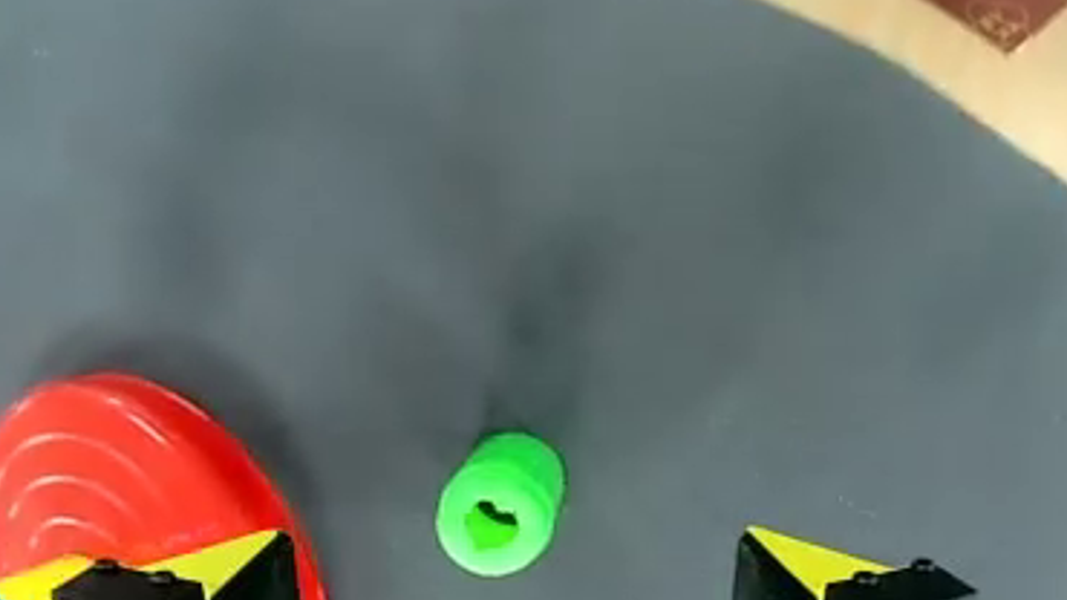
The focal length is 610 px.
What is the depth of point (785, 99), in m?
0.175
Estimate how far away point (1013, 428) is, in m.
0.162
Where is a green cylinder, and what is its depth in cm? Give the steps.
Location: (497, 512)
Edges: (444, 485), (554, 522)
Size in the image = √((554 - 444)² + (522 - 485)²) = 116 px
Real size ≈ 2.5 cm
Distance = focal length × real size / size in the image = 610 × 2.5 / 116 = 13.1 cm
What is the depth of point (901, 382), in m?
0.167
